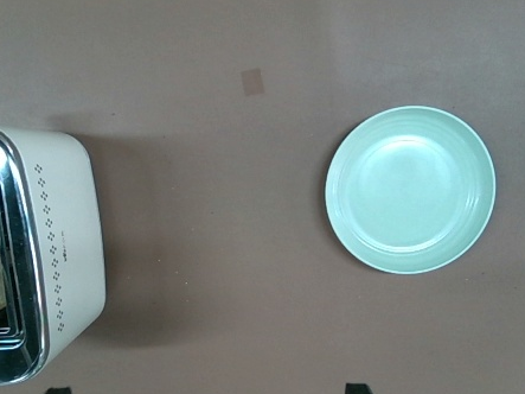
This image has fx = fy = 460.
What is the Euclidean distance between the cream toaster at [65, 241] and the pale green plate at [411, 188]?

0.405 m

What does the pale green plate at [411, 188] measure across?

0.202 m

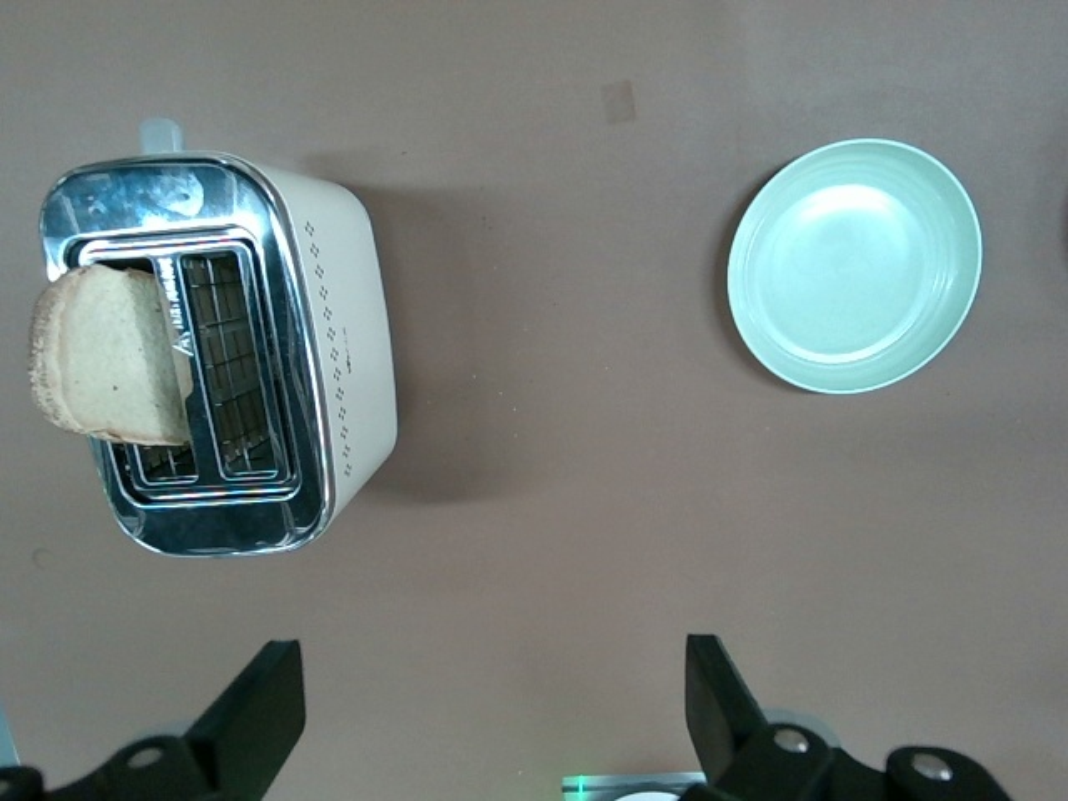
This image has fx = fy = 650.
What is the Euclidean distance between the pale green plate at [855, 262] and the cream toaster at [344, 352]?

0.411 m

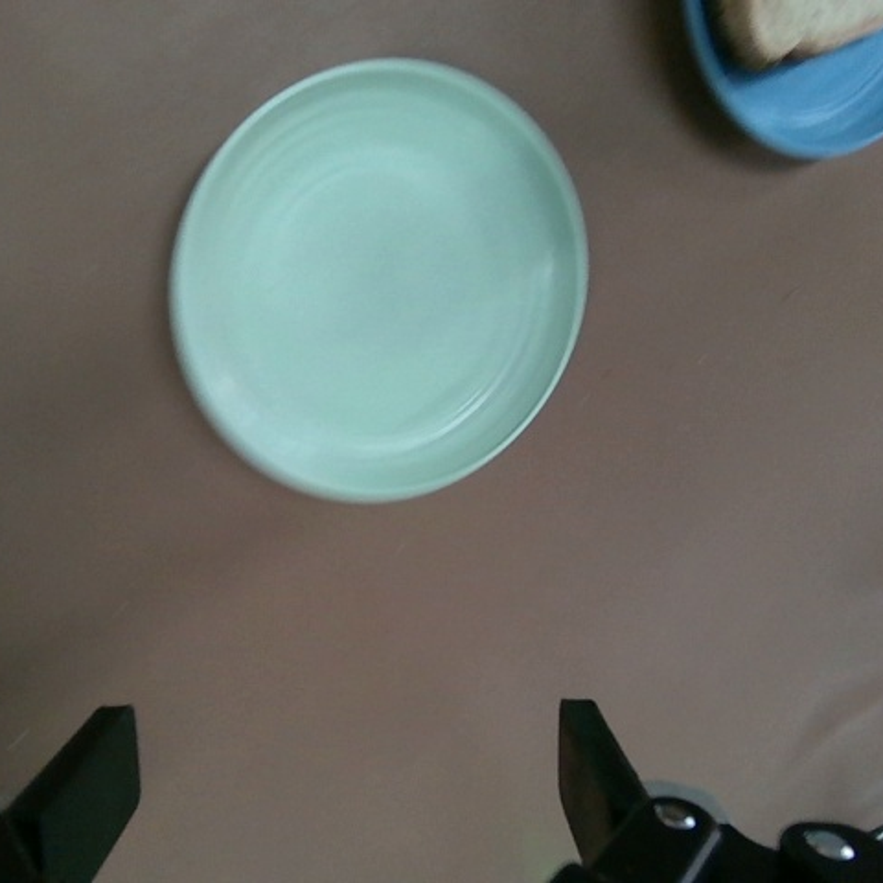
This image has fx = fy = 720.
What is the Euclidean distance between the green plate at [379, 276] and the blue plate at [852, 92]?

0.290 m

